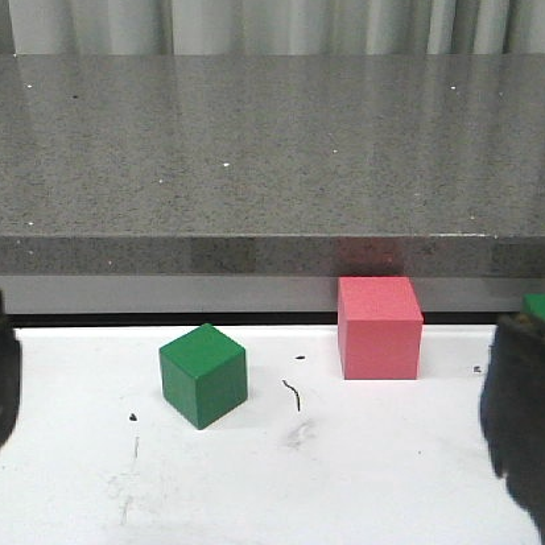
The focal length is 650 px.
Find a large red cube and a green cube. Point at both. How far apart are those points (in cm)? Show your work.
Large red cube: pixel (379, 314), depth ≈ 50.3 cm
Green cube: pixel (203, 363), depth ≈ 47.3 cm
Difference in the image plane ≈ 13.7 cm
Depth difference = 50.3 - 47.3 = 3.0 cm
Straight-line distance = sqrt(difference in the image plane^2 + depth difference^2) = sqrt(13.7^2 + 3.0^2) = 14.0 cm
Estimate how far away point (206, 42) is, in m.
1.091
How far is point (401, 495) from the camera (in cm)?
42.9
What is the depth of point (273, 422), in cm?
48.6
